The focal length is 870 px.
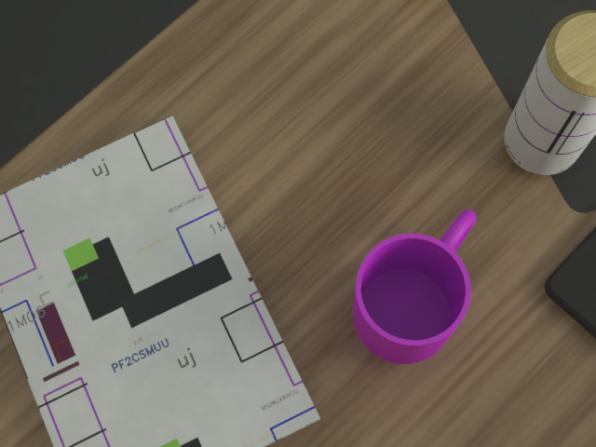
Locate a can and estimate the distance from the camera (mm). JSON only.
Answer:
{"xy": [557, 100], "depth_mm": 495}

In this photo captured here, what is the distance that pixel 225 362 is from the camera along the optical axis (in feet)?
1.84

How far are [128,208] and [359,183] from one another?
159 mm

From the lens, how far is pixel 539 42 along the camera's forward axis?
2.062ft

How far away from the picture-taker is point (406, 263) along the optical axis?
56.5 centimetres

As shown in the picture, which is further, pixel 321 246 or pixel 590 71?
pixel 321 246

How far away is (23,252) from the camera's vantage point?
587 mm

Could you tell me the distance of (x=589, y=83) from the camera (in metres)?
0.47

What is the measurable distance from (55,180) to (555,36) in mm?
340

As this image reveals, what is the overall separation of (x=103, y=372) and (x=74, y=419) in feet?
0.11

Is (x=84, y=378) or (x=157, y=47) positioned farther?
(x=157, y=47)

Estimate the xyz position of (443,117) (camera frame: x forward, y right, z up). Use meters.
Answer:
(0.615, 0.103, 0.075)

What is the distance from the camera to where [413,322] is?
1.871 ft

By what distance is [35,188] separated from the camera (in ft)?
1.97

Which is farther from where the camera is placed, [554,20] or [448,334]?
[554,20]

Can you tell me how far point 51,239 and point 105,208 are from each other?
42 millimetres

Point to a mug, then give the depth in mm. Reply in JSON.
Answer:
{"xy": [413, 293], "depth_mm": 576}

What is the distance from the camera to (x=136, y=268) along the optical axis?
1.905ft

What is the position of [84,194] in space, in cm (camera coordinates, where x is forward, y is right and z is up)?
(59.7, -14.6, 2.0)
